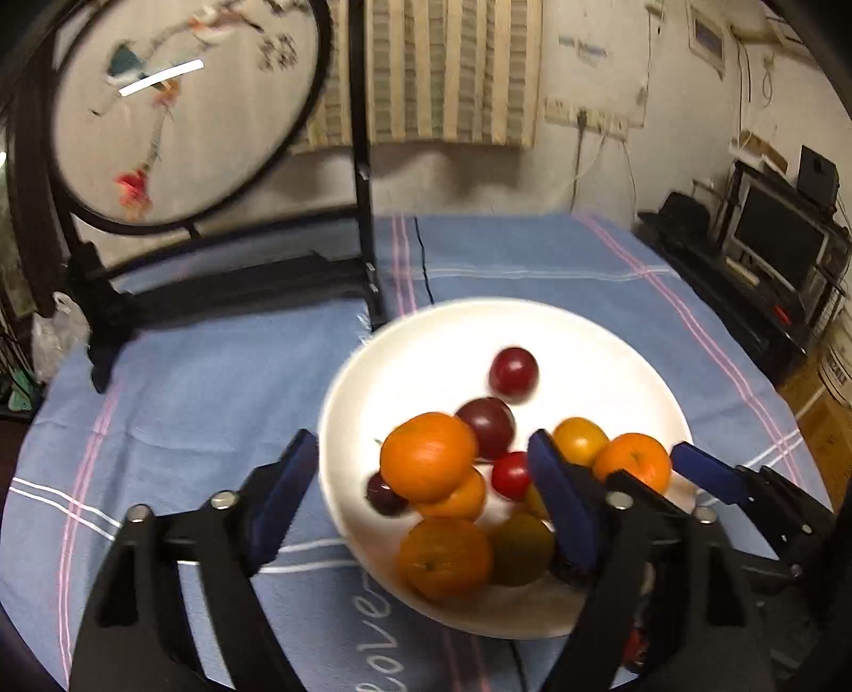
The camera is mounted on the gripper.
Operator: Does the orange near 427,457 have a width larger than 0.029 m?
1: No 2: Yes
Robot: 2
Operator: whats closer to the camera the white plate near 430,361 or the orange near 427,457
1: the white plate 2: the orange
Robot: 2
